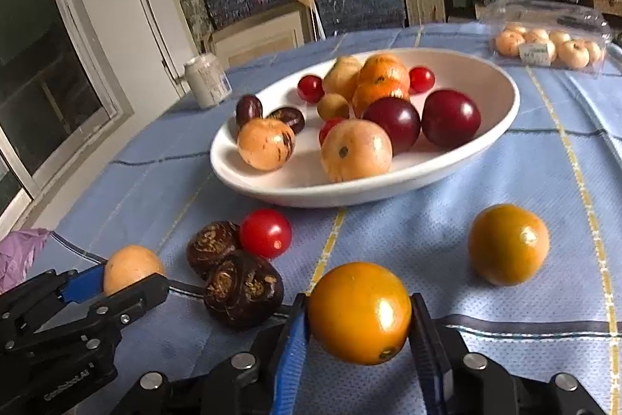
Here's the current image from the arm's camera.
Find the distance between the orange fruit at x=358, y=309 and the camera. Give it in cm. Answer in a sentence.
The camera is separated from the orange fruit at x=358, y=309 by 10.1 cm.
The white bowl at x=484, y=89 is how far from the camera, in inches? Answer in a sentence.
Seen from the camera, the white bowl at x=484, y=89 lies at a depth of 9.3 in.
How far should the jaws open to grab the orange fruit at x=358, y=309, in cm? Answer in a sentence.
The orange fruit at x=358, y=309 measures 3.7 cm across.
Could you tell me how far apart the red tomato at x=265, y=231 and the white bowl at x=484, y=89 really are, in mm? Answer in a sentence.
A string stretched from the red tomato at x=265, y=231 to the white bowl at x=484, y=89 would measure 213 mm.
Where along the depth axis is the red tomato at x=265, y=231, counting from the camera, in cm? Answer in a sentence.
Along the camera's viewing axis, the red tomato at x=265, y=231 is 17.1 cm out.
